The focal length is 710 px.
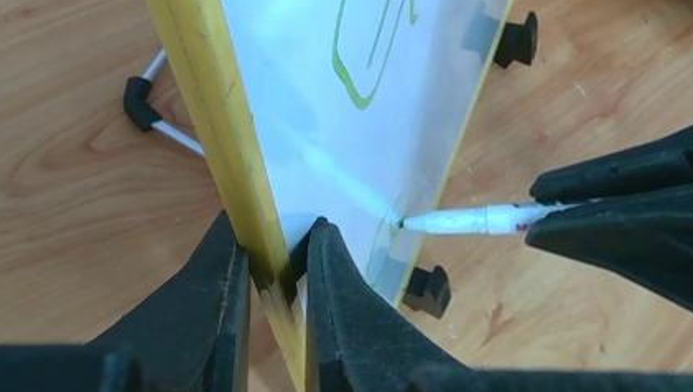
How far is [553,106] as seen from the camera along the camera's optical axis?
42.1cm

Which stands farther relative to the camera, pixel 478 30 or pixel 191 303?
pixel 478 30

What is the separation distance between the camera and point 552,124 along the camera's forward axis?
417 mm

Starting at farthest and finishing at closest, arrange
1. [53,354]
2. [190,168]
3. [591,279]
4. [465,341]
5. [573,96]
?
[573,96]
[591,279]
[465,341]
[190,168]
[53,354]

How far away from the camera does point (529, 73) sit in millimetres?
420

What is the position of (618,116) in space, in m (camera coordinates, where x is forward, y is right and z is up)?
(0.443, 0.163, 0.049)

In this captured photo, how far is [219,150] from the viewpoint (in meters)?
0.099

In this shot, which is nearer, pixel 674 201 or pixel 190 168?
pixel 674 201

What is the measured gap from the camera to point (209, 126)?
0.309 ft

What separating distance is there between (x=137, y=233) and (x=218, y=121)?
212 millimetres

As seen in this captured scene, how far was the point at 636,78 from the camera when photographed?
46.1cm

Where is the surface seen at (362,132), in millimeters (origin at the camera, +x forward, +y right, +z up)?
(161, 3, 14)

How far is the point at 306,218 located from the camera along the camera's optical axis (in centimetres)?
13.7

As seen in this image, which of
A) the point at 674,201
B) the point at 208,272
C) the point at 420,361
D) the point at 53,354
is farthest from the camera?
the point at 674,201

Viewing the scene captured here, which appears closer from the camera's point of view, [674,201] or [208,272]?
[208,272]

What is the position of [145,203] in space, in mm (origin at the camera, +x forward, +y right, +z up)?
(296, -86, -3)

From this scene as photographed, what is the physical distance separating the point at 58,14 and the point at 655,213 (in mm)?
248

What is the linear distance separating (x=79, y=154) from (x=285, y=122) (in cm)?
20.3

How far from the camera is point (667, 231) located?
21.0 centimetres

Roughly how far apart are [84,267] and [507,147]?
0.762 feet

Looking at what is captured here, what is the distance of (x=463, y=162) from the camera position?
0.380 metres
